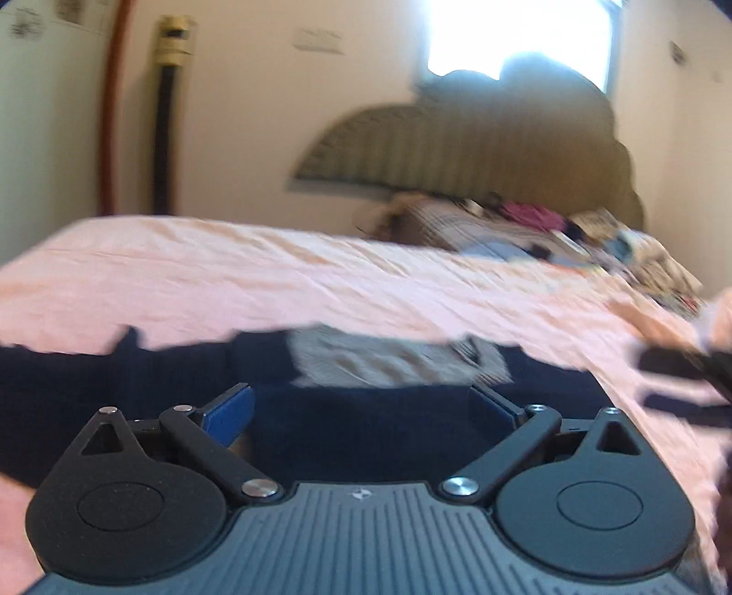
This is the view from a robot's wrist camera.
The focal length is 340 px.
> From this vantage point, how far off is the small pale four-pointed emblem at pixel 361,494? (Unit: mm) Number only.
59
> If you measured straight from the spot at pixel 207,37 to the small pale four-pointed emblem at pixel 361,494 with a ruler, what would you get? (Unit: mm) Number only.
1345
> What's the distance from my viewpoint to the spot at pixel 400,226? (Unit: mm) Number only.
1095
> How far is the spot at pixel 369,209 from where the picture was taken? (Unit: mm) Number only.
1263
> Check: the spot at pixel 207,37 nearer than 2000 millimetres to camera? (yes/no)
yes
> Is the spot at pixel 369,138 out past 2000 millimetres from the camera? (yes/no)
no
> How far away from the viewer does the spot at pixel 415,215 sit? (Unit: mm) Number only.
1047
